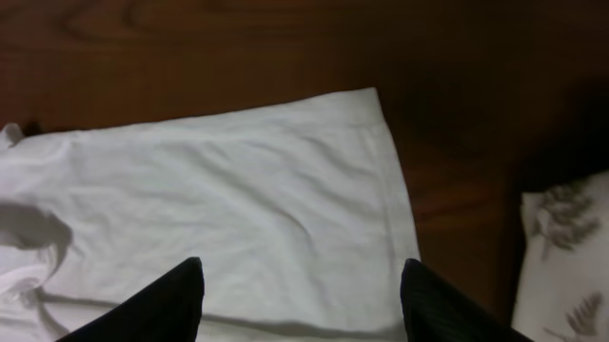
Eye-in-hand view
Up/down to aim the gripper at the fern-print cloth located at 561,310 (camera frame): down
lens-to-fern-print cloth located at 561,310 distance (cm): 20
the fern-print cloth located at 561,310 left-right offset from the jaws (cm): right by 17
